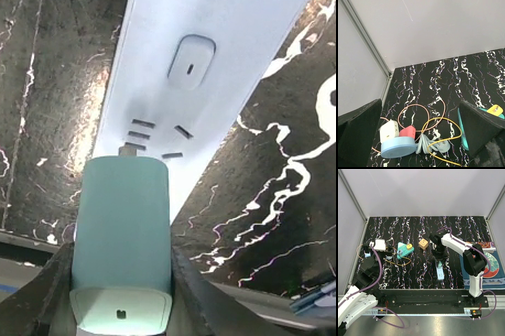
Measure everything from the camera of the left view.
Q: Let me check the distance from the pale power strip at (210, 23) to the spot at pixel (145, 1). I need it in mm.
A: 19 millimeters.
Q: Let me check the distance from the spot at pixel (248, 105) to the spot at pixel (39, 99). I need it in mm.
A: 87 millimeters.
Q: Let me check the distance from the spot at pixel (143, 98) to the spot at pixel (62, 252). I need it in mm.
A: 55 millimeters.
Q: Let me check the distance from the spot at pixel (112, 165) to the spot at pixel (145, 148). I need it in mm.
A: 33 millimeters.
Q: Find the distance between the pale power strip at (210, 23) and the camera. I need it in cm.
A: 11.8 centimeters.
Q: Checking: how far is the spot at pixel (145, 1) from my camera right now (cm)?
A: 11.4 centimeters.
